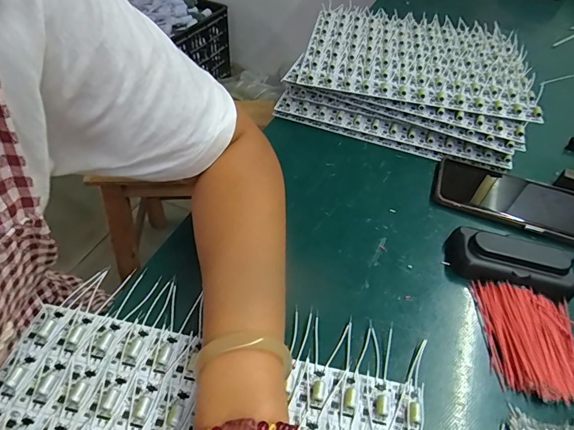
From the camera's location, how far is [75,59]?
21.0 cm

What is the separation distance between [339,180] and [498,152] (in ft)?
0.621

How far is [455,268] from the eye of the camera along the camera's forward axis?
0.359 meters

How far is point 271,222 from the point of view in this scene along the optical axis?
294mm

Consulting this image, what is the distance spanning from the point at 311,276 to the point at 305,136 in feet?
0.666

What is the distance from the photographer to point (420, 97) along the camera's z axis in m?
0.458

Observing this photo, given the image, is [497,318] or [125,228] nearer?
[497,318]

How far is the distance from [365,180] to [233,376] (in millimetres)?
271

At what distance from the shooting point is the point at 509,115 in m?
0.450

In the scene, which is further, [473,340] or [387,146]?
[387,146]

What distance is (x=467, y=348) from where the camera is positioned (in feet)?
1.015

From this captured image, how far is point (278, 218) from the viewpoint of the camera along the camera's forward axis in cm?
30.2

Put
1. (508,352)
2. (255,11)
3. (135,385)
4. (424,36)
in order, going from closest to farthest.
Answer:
(135,385), (508,352), (424,36), (255,11)

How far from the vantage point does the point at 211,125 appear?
28.7 centimetres

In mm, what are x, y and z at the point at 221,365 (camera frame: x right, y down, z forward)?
(-39, 89, 230)

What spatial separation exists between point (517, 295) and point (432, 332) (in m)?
0.086

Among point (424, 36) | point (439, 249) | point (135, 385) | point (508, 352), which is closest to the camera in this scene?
point (135, 385)

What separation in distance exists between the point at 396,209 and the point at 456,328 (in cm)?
13.2

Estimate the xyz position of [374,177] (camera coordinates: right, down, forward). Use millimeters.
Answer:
(99, -43, 435)

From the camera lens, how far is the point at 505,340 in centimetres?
31.0

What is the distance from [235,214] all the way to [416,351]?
6.96 inches

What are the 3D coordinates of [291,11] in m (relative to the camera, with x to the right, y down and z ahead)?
(0.018, -0.756, 1.421)
